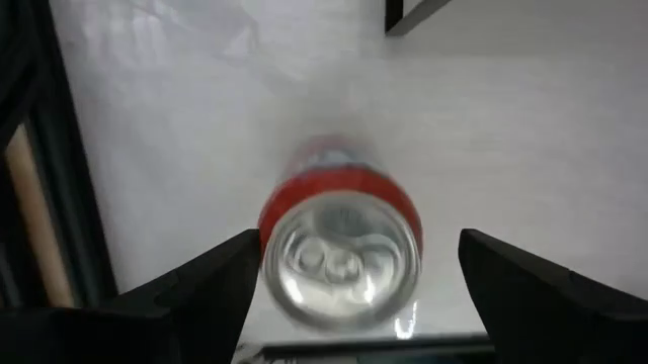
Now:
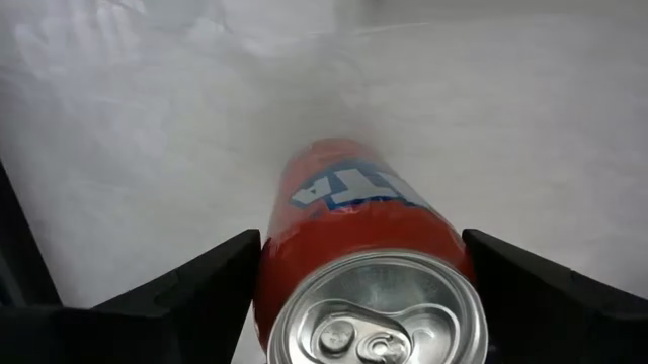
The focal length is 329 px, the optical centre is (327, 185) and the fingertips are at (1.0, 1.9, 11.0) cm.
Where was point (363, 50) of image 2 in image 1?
[375, 72]
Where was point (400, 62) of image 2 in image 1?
[407, 84]
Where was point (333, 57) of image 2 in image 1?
[346, 75]
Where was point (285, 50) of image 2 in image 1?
[306, 67]
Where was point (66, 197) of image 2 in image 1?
[123, 190]
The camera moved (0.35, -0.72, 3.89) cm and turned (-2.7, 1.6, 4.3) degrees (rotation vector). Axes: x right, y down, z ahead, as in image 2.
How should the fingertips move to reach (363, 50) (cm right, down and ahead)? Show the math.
Same point in image 1: (375, 72)
Lens distortion: small
With the camera's turn undone = (375, 72) rotated by (2.7, -1.6, -4.3) degrees = (357, 52)
Shift in x = 357 - 363 = -6 px, too small to triangulate
Depth by eye ≈ 17.7 cm
Right of the camera ≈ 2.0 cm
Down from the camera ≈ -7.4 cm
Offset = (right, down, depth) - fingertips = (2.0, -7.4, 17.7) - (1.0, 1.9, 11.0) = (1.0, -9.3, 6.7) cm
Between the fingers? no
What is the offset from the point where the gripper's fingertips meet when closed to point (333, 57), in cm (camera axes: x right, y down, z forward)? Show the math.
Same point in image 1: (346, 75)
Lens distortion: small
With the camera's turn undone = (346, 75) rotated by (2.7, -1.6, -4.3) degrees = (328, 57)
Shift in x = 328 - 333 = -5 px, too small to triangulate
Depth by eye ≈ 17.7 cm
Right of the camera = (x - centre x) × depth / focal length = (333 - 327) × 17.7 / 329 = 0.3 cm
Down from the camera = (y - centre y) × depth / focal length = (57 - 185) × 17.7 / 329 = -6.9 cm
Offset = (right, down, depth) - fingertips = (0.3, -6.9, 17.7) - (1.0, 1.9, 11.0) = (-0.7, -8.8, 6.7) cm
Between the fingers? no
